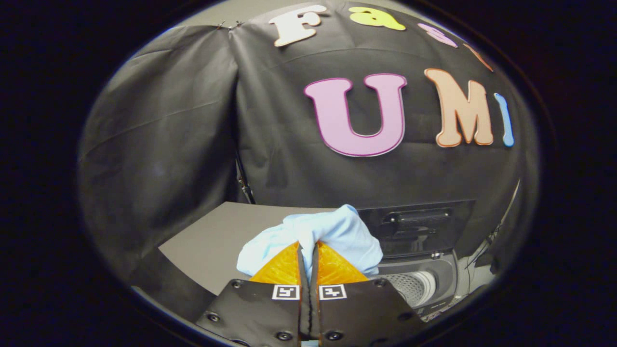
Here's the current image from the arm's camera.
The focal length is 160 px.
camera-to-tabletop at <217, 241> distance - 274 mm
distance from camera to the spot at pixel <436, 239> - 300 mm
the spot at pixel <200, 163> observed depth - 388 mm
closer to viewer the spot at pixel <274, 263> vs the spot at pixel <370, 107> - the spot at pixel <274, 263>
